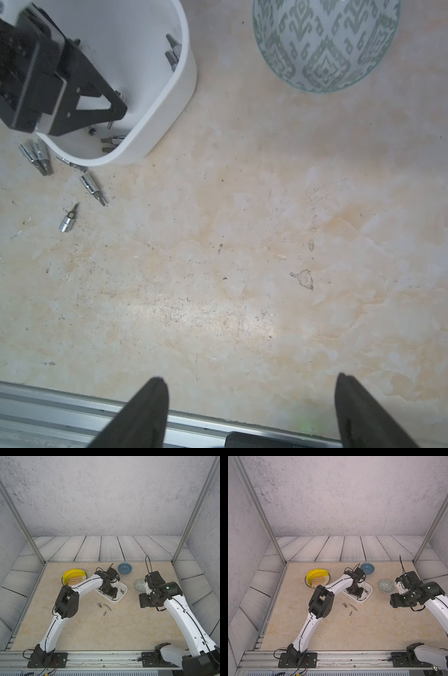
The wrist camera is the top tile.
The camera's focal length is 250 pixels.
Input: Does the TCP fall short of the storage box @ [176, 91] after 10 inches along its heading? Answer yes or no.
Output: No.
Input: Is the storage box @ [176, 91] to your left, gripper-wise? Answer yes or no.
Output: Yes.
